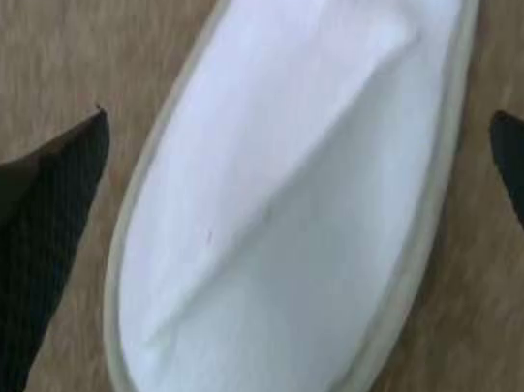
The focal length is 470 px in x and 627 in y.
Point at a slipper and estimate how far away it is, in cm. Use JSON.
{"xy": [280, 212], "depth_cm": 15.8}
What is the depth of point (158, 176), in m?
0.18
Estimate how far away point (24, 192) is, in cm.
8.6
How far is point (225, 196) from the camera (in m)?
0.17
